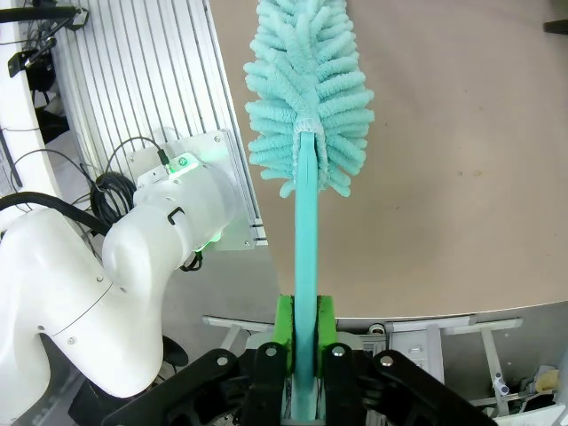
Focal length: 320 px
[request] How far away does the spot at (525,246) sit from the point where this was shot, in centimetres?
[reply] 35.0
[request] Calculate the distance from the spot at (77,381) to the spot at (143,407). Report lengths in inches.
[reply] 127.7
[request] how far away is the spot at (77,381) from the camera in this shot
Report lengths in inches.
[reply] 90.4
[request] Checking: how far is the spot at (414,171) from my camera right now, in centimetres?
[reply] 35.6
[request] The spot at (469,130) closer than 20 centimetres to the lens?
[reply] no
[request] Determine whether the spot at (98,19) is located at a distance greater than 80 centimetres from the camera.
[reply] no
